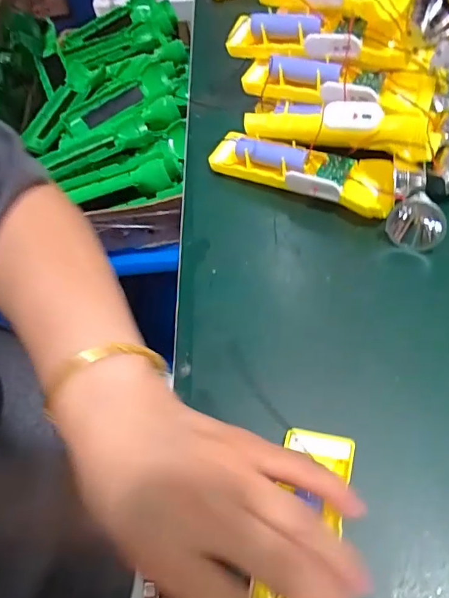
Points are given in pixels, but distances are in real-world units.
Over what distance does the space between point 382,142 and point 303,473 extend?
10.35 inches

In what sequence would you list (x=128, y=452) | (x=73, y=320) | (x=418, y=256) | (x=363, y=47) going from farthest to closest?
(x=363, y=47) > (x=418, y=256) > (x=73, y=320) > (x=128, y=452)

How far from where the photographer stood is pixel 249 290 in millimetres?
356

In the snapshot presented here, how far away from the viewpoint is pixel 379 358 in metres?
0.302

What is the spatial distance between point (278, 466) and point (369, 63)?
1.127ft

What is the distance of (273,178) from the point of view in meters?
0.392

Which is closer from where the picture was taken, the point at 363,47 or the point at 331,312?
the point at 331,312

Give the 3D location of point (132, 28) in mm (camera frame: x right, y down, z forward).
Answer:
(-127, -405, 758)

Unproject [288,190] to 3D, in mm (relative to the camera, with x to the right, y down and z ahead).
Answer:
(60, -91, 391)

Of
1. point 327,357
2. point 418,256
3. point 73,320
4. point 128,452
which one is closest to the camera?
point 128,452

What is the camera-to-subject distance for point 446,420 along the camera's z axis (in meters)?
0.269

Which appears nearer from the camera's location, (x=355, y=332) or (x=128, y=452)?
(x=128, y=452)

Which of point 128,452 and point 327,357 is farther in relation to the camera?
point 327,357

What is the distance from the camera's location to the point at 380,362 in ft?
0.984

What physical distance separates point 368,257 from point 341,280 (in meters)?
0.031

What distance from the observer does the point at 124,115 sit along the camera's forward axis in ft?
2.190

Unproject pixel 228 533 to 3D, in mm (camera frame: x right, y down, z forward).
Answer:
(3, 95, 174)

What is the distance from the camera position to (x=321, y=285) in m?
0.347

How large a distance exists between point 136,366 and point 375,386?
161mm

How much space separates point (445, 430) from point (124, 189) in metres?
0.492

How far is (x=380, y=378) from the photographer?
0.294m

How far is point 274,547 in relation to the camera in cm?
17.1

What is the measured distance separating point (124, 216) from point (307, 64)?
0.300 m
